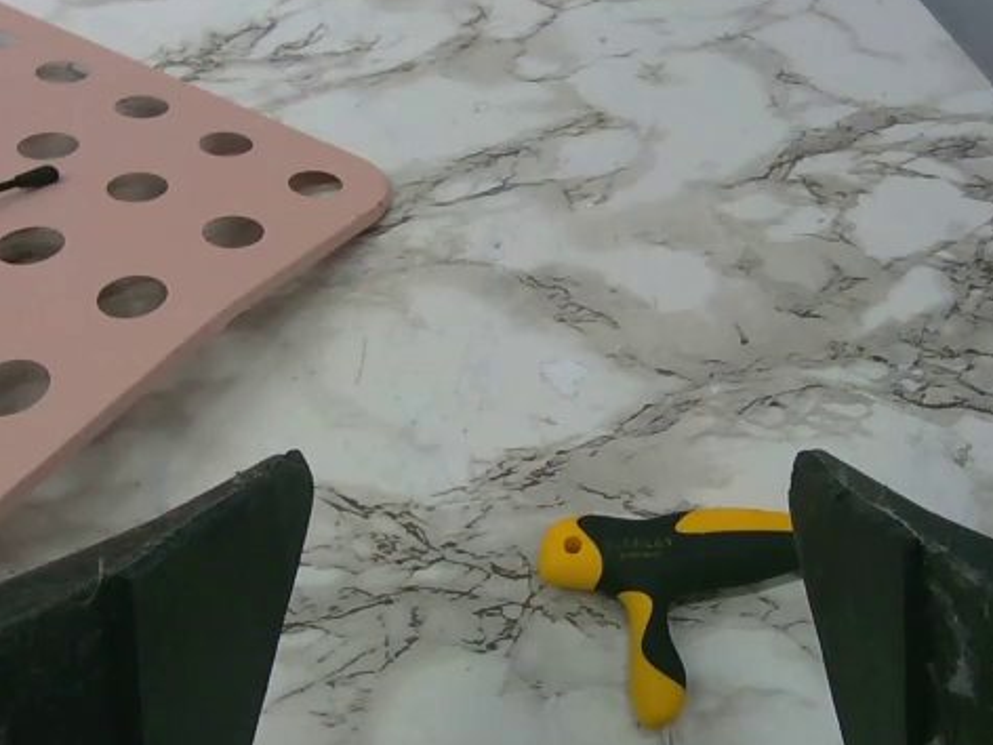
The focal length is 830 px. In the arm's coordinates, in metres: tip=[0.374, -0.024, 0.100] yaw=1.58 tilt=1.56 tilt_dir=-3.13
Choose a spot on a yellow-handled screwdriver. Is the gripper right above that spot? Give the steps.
Yellow-handled screwdriver: at (672, 567)
Spot straight below the gripper: (563, 651)
Gap right in the image ≈ 0.029 m
Gap up in the image ≈ 0.017 m
Image right, in the arm's axes = (cos(yaw), sin(yaw)) = (cos(1.58), sin(1.58)) = (-0.009, 1.000)
Image up, in the arm's axes = (-sin(yaw), cos(yaw)) = (-1.000, -0.009)
Move = gap right × image right + gap up × image up = 0.029 × (-0.009, 1.000) + 0.017 × (-1.000, -0.009) = (-0.017, 0.029) m
New position = tip + move = (0.374, -0.024) + (-0.017, 0.029) = (0.357, 0.005) m
Length of the move = √((-0.017)² + 0.029²) = 0.034 m
Lined up (within 0.02 m)? 0.034 ≥ 0.02, so no
